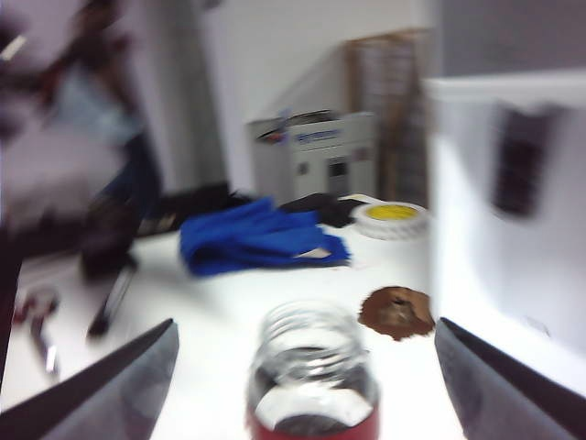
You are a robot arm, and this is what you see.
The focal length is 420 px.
* **lateral correction for the bottle at (311, 371):** Right
